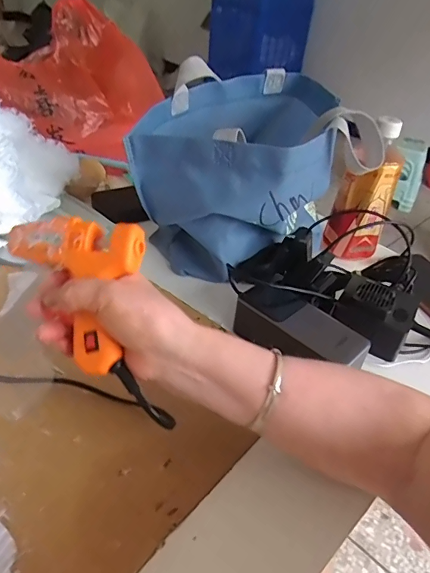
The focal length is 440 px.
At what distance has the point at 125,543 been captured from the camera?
0.296m

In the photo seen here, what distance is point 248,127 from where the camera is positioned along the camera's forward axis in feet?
1.882

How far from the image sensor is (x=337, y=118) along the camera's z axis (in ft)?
1.459

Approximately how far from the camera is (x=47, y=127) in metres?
0.779

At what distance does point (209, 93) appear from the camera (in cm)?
50.5

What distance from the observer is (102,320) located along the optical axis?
1.006ft

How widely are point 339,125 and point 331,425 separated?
0.292 metres

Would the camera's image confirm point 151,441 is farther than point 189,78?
No

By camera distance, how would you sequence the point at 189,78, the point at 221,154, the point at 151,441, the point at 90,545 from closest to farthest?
the point at 90,545 → the point at 151,441 → the point at 221,154 → the point at 189,78

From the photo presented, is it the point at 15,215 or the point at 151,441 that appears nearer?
the point at 151,441

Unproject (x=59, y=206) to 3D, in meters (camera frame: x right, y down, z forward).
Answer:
(-0.213, -0.109, 0.595)

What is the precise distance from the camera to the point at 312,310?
0.441m

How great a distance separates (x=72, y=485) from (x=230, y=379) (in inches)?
5.57

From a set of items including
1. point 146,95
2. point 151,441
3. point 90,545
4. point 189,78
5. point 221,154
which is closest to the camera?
point 90,545

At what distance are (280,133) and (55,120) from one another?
1.463 ft

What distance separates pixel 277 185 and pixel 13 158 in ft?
1.140

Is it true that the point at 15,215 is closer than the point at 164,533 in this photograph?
No

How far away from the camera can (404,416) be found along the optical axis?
0.993 feet

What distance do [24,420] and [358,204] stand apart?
457mm

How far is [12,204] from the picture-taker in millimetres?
522

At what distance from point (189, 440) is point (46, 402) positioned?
0.127 metres

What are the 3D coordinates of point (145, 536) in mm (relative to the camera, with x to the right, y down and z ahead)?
(-49, 174, 302)

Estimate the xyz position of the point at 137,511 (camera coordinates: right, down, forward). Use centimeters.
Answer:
(-5.6, 16.2, 31.3)
